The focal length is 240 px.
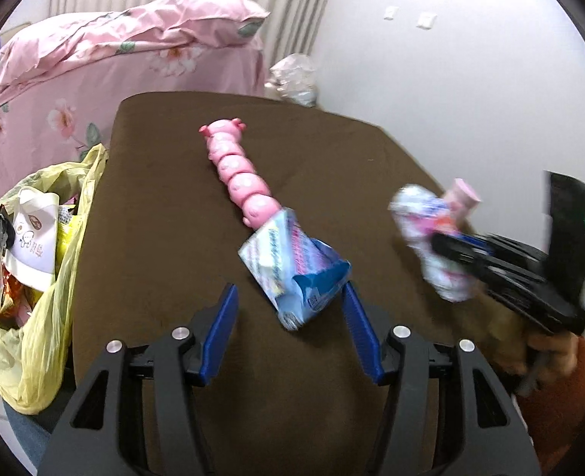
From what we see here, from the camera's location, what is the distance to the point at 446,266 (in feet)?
0.547

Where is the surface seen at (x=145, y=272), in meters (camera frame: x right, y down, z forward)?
(-0.092, 0.023, 0.125)

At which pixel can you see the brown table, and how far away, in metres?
(176,201), 0.168 metres

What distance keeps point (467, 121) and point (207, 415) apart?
0.985 m

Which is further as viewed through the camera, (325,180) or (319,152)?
(319,152)

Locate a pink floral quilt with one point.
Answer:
(112, 64)

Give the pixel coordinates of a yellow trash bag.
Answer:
(43, 293)

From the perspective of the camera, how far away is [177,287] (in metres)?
0.128

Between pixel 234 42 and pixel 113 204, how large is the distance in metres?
0.395

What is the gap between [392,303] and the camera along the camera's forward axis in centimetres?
17.4

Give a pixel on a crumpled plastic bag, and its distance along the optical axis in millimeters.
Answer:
(295,78), 1483 millimeters

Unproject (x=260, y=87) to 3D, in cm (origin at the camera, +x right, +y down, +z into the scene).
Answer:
(-7.4, -35.4, 46.8)

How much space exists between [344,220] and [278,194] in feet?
0.220

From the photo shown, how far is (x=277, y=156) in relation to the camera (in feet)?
0.834

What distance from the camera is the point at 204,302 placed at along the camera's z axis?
12.8 centimetres

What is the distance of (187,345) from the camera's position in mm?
69

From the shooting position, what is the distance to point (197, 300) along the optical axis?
12.8cm

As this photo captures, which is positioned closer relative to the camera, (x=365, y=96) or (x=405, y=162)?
(x=405, y=162)

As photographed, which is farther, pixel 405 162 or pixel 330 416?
pixel 405 162

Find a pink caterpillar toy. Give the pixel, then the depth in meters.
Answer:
[236,173], 0.172 meters

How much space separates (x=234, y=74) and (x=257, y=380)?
0.502 metres

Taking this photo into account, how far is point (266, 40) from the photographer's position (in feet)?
5.019
